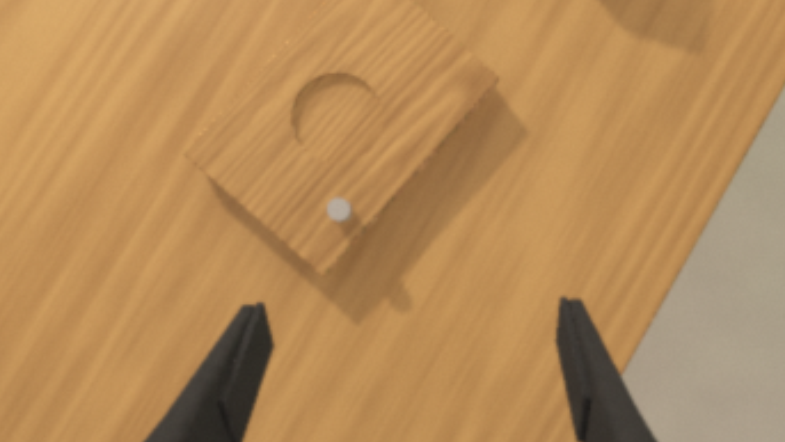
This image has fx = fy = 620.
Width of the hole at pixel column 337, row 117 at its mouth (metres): 0.04
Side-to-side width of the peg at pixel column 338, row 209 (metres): 0.01
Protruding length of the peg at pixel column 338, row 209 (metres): 0.01
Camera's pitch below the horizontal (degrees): 87
